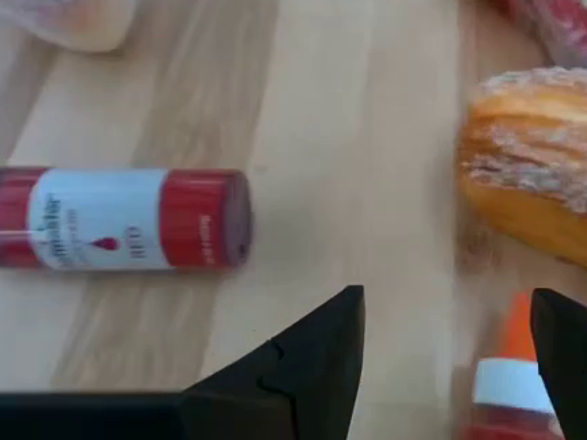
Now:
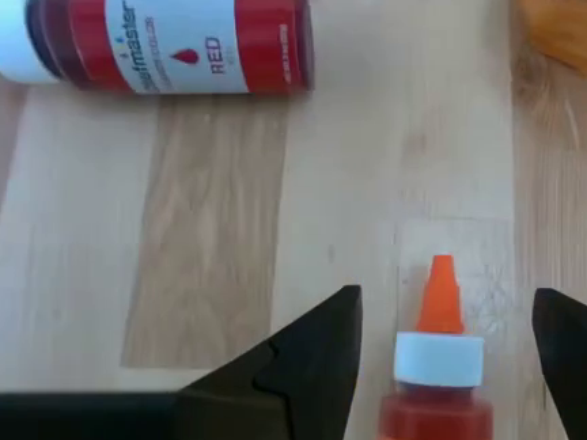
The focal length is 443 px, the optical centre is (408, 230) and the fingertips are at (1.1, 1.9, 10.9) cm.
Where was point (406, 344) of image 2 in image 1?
out of view
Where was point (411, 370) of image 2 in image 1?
out of view
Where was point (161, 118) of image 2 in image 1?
[87, 290]
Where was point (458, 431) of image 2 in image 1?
out of view
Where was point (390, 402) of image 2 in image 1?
out of view
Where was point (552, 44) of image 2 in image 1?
[493, 220]
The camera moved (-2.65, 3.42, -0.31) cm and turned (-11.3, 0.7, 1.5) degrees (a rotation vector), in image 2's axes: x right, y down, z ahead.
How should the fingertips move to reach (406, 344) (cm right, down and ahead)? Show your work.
Match in image 1: out of view, so can't triangulate
Depth ≈ 12.5 cm
Right of the camera = (x - centre x) × depth / focal length = (406 - 408) × 12.5 / 443 = -0.1 cm
Down from the camera = (y - centre y) × depth / focal length = (344 - 230) × 12.5 / 443 = 3.2 cm
Offset = (right, down, depth) - fingertips = (-0.1, 3.2, 12.5) - (1.1, 1.9, 10.9) = (-1.2, 1.3, 1.6) cm
Between the fingers? no
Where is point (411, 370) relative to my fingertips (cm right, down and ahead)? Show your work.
Match in image 1: out of view, so can't triangulate
Depth ≈ 12.2 cm
Right of the camera = (x - centre x) × depth / focal length = (411 - 408) × 12.2 / 443 = 0.1 cm
Down from the camera = (y - centre y) × depth / focal length = (370 - 230) × 12.2 / 443 = 3.9 cm
Offset = (right, down, depth) - fingertips = (0.1, 3.9, 12.2) - (1.1, 1.9, 10.9) = (-1.0, 2.0, 1.3) cm
Between the fingers? no
